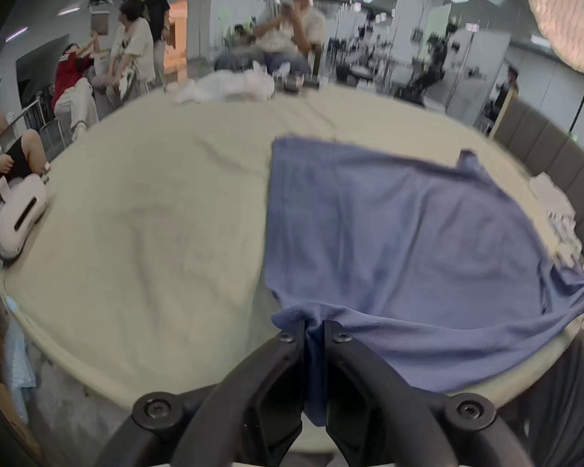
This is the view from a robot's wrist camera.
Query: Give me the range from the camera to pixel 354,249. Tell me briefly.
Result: Roughly 23.3 centimeters.
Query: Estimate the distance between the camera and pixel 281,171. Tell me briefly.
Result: Looks like 32.6 centimeters.
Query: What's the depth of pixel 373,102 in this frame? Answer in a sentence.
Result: The camera is 74.3 centimeters from pixel 373,102.
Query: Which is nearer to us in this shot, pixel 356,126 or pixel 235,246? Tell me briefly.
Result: pixel 235,246
